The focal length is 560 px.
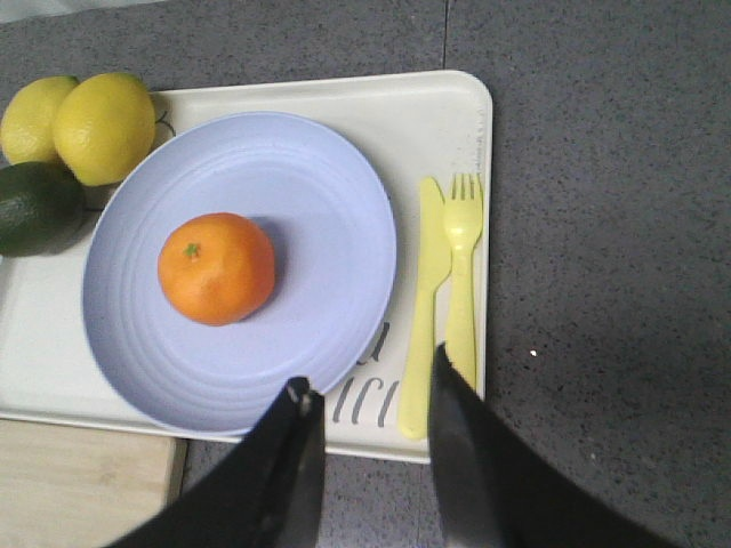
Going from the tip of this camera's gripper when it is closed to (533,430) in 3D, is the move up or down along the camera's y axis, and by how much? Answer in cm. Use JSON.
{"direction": "down", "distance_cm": 6.6}

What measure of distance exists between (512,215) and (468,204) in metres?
0.03

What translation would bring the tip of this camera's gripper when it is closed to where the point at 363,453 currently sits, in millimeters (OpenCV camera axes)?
(-2, 81, 214)

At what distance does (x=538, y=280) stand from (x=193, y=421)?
22.9 cm

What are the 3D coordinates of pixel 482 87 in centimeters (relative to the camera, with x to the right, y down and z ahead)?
(8.4, -12.0, 39.1)

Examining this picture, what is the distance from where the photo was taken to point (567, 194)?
364 mm

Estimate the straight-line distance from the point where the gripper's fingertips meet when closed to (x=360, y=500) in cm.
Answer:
24.3

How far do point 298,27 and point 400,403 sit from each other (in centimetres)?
31.1

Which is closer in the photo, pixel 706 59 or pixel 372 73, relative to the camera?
pixel 706 59

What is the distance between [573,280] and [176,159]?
303 mm

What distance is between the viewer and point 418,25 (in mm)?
433

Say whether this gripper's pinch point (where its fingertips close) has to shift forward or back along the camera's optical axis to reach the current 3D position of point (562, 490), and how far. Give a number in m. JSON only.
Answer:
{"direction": "back", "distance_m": 0.045}

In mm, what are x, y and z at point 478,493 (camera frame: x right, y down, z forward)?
(15, 30, 74)

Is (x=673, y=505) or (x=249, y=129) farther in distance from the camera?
(x=249, y=129)

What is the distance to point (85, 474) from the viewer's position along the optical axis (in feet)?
1.22

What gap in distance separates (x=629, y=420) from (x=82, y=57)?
516 mm

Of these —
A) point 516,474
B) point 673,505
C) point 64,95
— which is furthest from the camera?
point 64,95

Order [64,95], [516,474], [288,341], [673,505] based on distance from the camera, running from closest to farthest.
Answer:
[516,474] → [673,505] → [288,341] → [64,95]

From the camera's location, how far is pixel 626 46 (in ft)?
1.26

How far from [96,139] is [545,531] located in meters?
0.42

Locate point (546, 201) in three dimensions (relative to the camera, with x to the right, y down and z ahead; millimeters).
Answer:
(120, -38, 366)

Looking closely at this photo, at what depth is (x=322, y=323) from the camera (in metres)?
0.38

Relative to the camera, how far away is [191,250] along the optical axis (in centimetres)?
34.1

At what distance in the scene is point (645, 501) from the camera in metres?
0.30

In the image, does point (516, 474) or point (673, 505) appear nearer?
point (516, 474)

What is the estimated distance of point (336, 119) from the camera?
0.42 m

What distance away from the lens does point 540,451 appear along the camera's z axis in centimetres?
32.2
